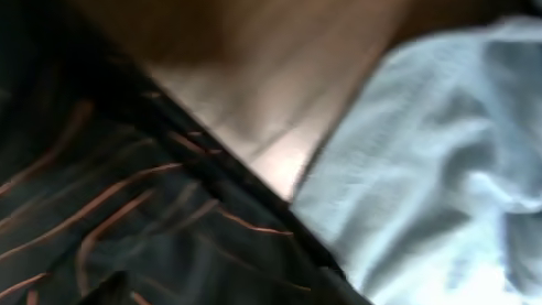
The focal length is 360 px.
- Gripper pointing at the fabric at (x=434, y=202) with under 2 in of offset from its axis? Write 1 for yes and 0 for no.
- 0
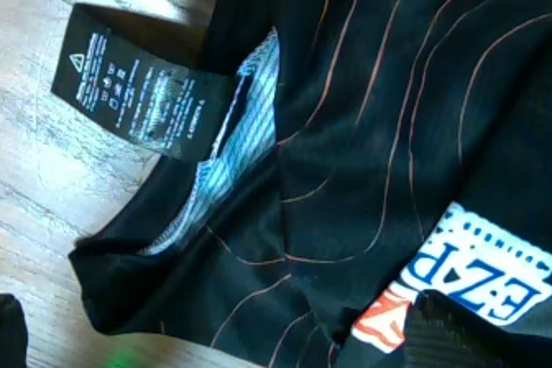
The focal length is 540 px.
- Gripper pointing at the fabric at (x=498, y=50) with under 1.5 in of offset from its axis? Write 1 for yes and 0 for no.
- 0
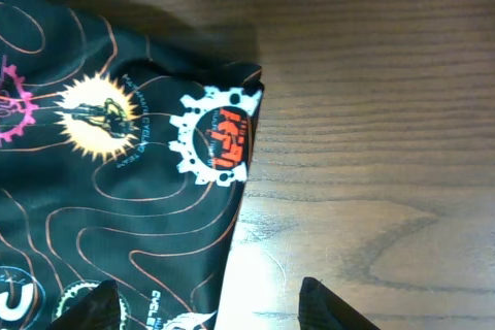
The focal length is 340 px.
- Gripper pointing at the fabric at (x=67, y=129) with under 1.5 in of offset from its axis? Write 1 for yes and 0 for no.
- 0
